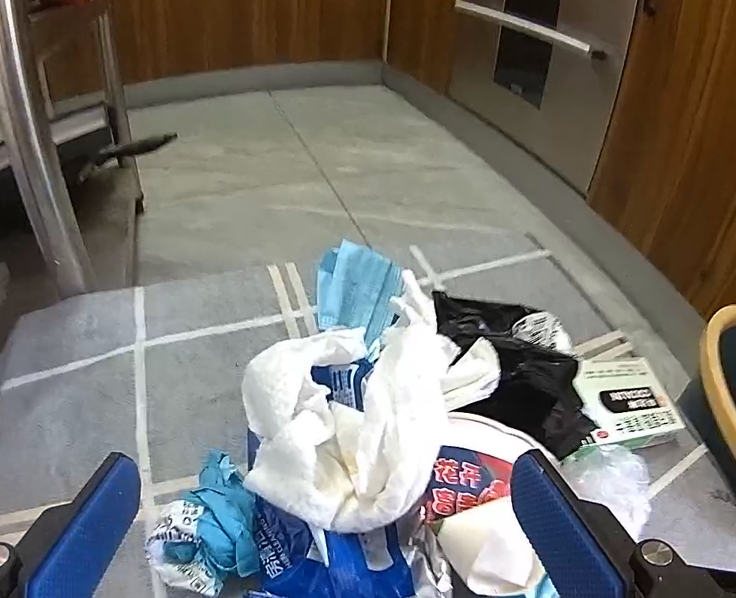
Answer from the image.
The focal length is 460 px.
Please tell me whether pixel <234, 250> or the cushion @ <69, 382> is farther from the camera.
pixel <234, 250>
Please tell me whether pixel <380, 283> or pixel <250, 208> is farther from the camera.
pixel <250, 208>
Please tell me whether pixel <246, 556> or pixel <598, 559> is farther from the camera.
pixel <246, 556>
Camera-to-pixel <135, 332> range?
31.9 cm
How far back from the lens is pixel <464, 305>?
29.7 cm
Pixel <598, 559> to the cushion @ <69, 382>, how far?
33.2 cm
